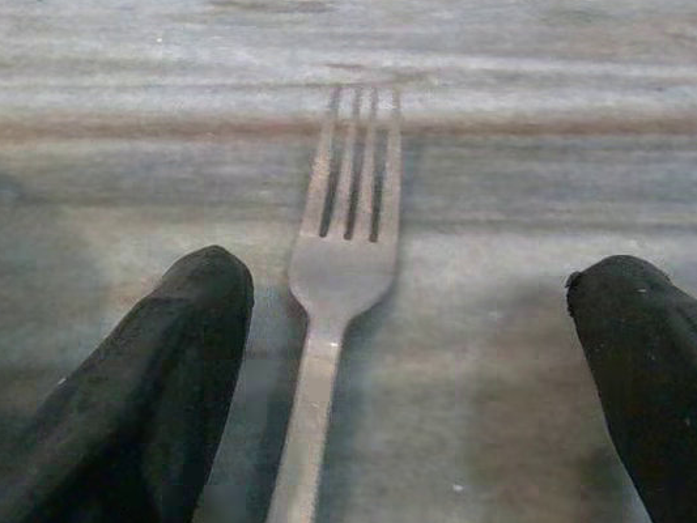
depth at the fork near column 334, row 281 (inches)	4.3
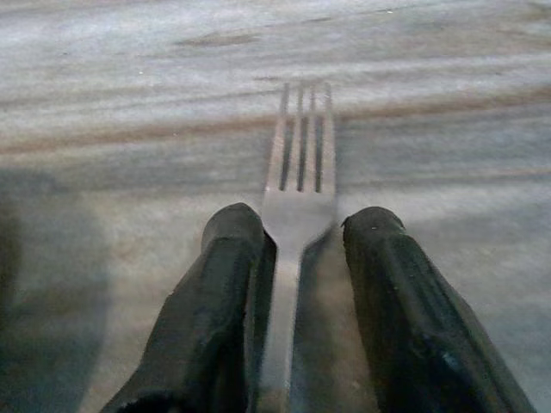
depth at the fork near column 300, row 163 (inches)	4.7
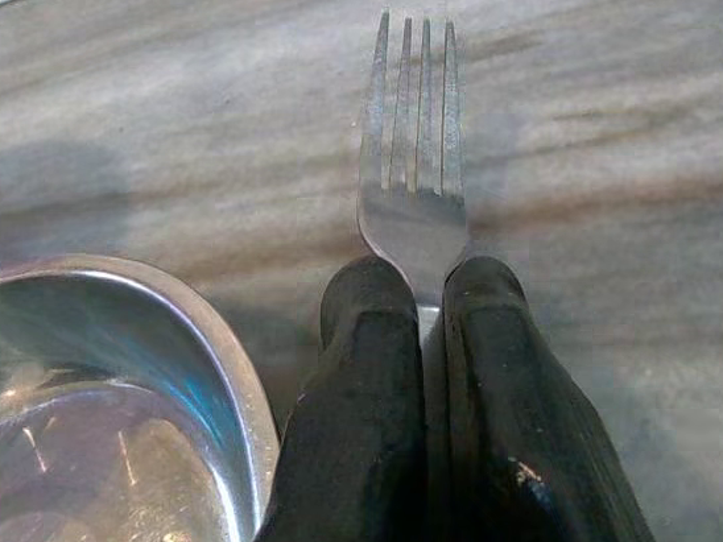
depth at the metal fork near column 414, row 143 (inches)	5.6
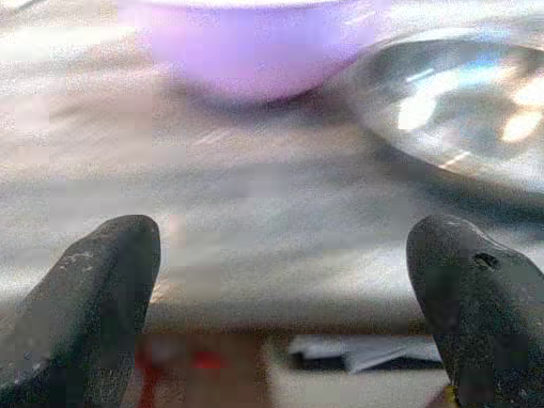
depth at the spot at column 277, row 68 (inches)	8.1
